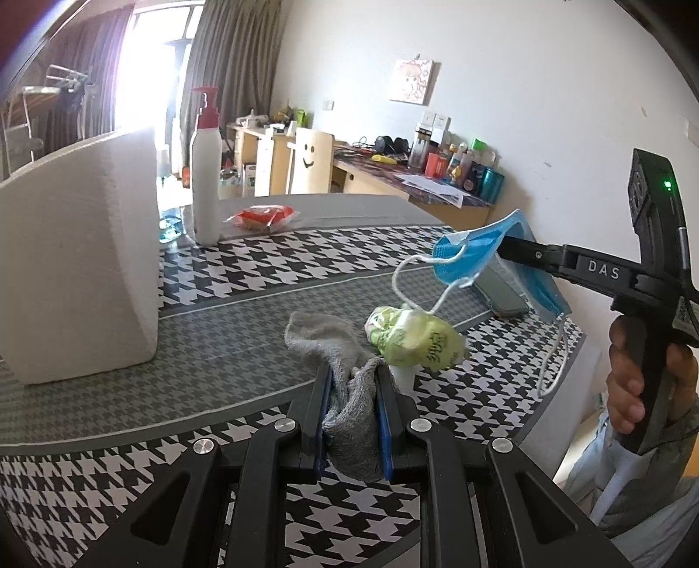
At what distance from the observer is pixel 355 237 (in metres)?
0.388

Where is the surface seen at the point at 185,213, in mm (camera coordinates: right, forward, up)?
(-268, 357, 146)

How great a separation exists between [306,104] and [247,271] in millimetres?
2559

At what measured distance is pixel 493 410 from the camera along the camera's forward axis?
192mm

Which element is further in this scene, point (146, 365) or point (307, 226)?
point (307, 226)

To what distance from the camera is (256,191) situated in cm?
190.0

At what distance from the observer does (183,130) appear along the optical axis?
2.282m

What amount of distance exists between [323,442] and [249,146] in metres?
2.603

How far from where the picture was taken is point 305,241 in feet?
1.138

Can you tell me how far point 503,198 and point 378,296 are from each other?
3.343 feet

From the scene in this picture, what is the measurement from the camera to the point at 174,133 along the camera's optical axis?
2329mm

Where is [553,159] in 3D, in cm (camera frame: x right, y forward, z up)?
(79.3, 71.4, 56.8)

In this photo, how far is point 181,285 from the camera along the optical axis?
0.764 feet

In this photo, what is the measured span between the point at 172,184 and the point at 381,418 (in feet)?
1.132

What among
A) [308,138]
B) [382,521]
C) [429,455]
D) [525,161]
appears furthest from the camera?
[308,138]

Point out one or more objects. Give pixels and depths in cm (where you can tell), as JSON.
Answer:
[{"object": "blue face mask", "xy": [476, 256], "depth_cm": 16.0}, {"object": "small green-printed soft packet", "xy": [415, 339]}, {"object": "pump bottle", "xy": [206, 175], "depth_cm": 24.3}, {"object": "grey sock", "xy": [345, 393], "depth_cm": 9.5}, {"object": "houndstooth tablecloth", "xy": [271, 262], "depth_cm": 29.3}, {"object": "white foam block", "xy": [79, 258]}]

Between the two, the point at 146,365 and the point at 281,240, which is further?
the point at 281,240

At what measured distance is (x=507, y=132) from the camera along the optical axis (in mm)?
828
